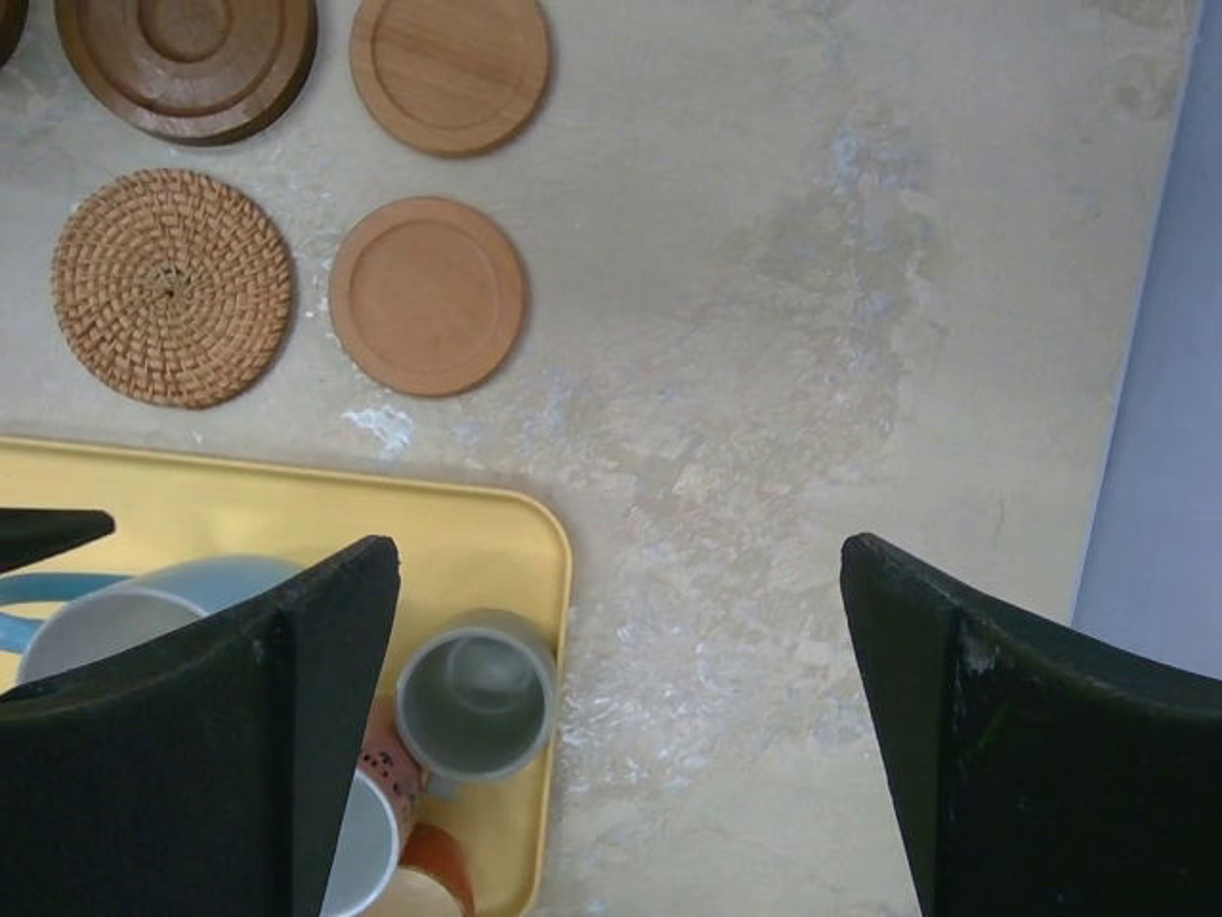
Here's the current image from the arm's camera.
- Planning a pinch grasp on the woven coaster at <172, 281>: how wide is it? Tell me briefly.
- Something like 0.108 metres.
